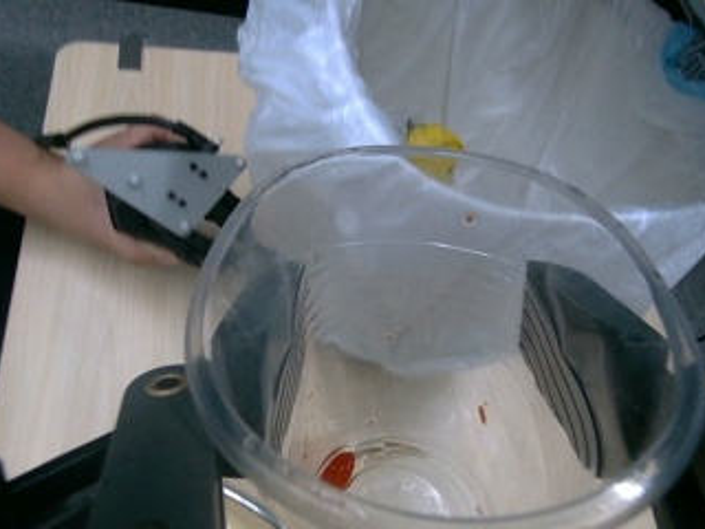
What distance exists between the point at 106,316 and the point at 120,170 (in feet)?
0.506

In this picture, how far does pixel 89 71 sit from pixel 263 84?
36.1cm

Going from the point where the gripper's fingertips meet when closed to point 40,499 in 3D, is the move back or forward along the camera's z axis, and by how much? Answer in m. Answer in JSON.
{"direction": "back", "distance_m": 0.048}

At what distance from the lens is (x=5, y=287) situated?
43.4cm

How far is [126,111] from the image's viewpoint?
0.457m

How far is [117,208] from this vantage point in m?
0.310

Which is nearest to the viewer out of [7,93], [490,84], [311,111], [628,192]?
[311,111]

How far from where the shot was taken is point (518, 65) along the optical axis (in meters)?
0.326

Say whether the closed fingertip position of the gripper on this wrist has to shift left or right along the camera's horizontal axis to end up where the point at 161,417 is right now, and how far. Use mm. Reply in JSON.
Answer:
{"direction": "left", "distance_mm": 39}

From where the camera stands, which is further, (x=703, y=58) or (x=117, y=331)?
(x=117, y=331)

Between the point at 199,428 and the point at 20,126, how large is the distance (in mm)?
1360

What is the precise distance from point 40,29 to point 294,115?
1.459 m

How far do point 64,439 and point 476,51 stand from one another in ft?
1.242

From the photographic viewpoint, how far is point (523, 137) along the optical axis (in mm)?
360

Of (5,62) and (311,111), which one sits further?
(5,62)

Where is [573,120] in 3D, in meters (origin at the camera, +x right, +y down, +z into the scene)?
(0.151, -0.098, 0.318)

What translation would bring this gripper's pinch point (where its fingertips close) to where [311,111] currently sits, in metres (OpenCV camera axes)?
(-0.029, -0.066, 0.075)

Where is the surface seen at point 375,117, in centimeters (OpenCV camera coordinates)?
(0.9, -5.5, 18.0)

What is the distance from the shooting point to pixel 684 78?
24.1 centimetres

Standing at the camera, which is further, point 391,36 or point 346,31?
point 391,36

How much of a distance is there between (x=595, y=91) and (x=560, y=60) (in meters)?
0.034

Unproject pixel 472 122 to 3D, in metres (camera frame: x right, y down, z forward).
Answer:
(0.094, -0.111, 0.370)

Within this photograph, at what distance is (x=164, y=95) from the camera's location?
47.5 cm

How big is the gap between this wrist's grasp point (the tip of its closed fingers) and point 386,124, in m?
0.091

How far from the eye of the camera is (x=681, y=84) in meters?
0.241

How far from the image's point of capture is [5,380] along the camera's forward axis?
0.334m

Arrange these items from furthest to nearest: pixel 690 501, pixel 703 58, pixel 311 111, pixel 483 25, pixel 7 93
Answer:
pixel 7 93 → pixel 483 25 → pixel 703 58 → pixel 311 111 → pixel 690 501
